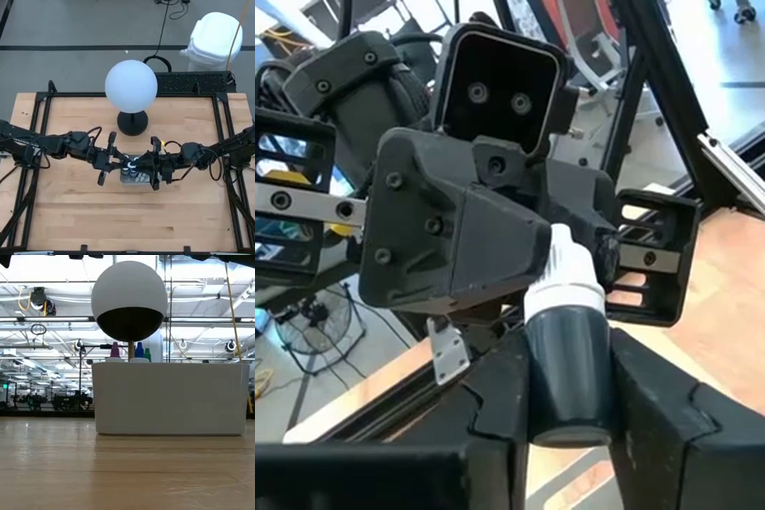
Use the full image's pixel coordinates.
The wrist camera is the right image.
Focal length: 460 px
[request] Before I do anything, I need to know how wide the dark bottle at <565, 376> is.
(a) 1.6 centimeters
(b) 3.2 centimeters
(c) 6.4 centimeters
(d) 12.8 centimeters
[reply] a
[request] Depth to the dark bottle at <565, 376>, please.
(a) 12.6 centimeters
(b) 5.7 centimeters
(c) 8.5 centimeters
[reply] c
